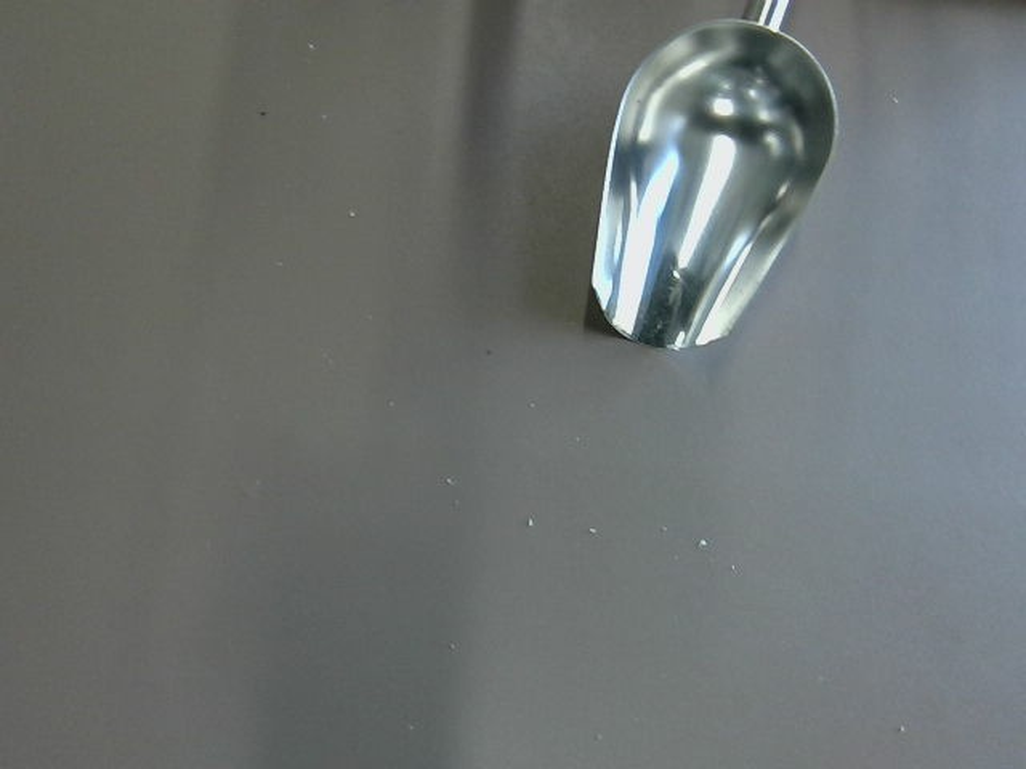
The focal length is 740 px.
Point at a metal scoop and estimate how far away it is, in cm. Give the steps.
Position in the image: (725, 132)
Edge pixels: (616, 123), (797, 214)
Span in the image = √((797 − 616)² + (214 − 123)²) = 203 px
Real span ≈ 9.3 cm
Depth = focal length × real span ÷ span in the image = 740 × 9.3 ÷ 203 = 33.9 cm
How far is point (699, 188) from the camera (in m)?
0.349
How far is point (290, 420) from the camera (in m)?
0.352
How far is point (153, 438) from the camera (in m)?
0.350
